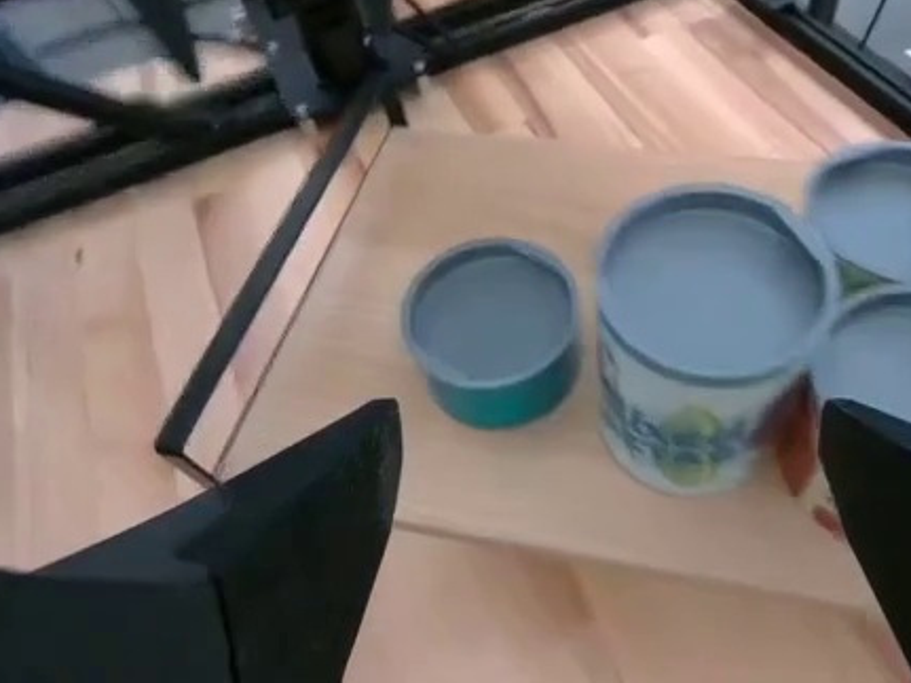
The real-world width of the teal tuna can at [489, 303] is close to 6cm.
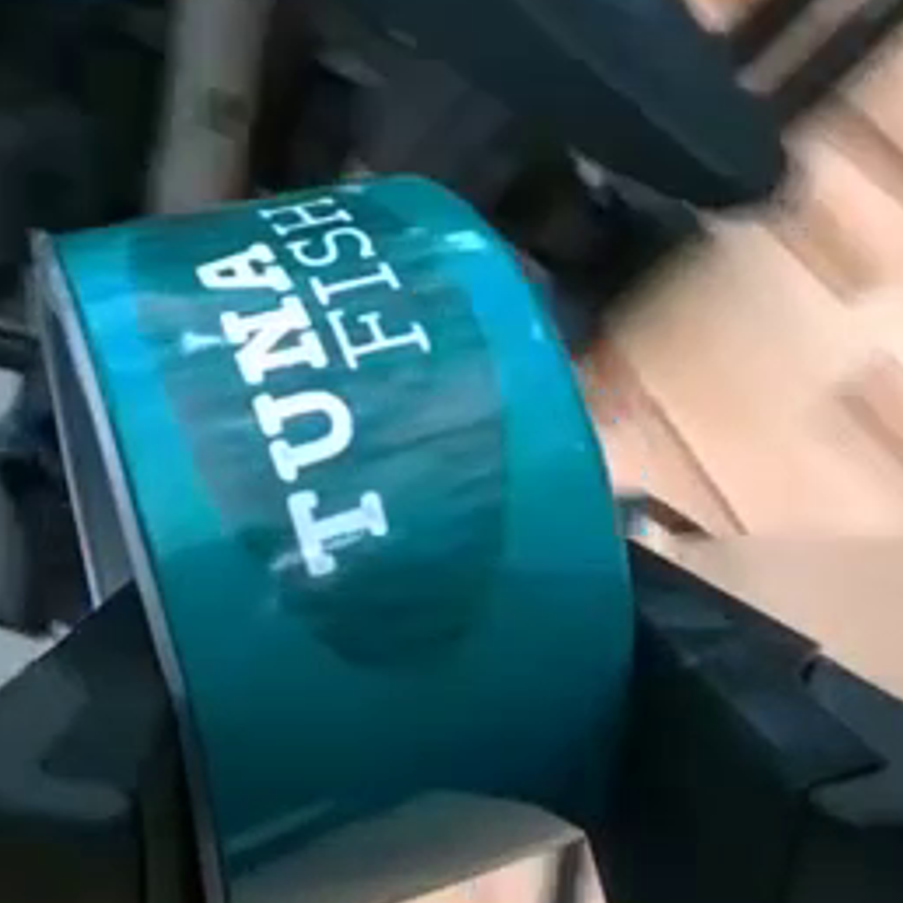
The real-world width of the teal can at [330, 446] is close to 3cm.
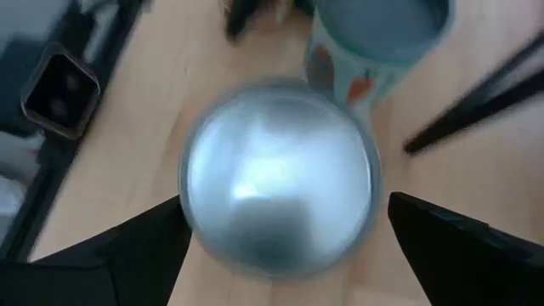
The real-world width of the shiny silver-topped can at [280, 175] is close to 7cm.
